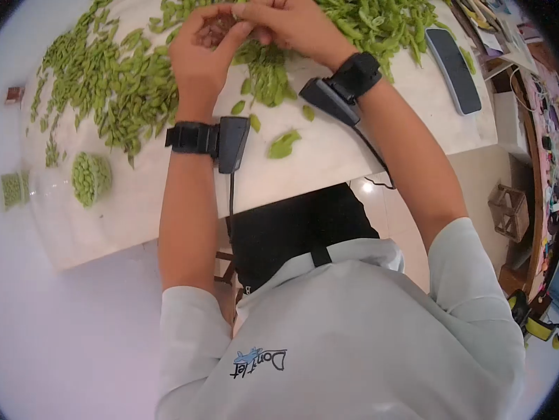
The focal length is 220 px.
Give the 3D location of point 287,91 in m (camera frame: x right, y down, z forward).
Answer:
(0.011, -0.150, 0.244)

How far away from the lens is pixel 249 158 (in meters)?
0.27

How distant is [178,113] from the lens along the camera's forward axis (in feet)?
0.68

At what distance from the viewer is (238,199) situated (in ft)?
0.97

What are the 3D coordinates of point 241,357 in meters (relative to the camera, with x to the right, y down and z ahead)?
(-0.043, 0.171, 0.205)

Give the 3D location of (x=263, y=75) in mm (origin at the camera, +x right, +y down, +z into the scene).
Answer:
(-19, -172, 237)

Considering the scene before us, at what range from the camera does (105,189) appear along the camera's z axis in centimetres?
27.7

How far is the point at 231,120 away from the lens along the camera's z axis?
243 millimetres

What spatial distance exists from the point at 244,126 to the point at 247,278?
289 mm

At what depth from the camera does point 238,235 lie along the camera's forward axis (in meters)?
0.41

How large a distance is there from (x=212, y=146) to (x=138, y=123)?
157 mm

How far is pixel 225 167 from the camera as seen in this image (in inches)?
9.83

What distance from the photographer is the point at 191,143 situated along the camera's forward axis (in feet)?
0.72

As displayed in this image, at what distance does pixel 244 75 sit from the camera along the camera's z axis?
24.3 centimetres
